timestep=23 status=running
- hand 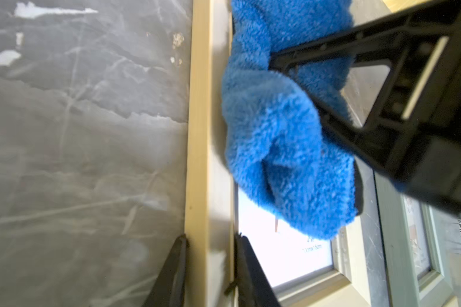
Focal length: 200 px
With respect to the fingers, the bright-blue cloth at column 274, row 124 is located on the right.
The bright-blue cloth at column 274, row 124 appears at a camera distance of 7.5 centimetres.
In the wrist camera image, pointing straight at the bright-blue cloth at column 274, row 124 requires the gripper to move up.
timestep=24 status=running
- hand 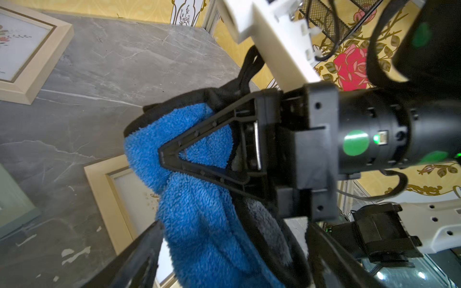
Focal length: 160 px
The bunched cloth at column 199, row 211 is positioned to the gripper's left.
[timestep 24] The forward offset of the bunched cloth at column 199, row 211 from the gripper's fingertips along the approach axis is 0.9 centimetres.
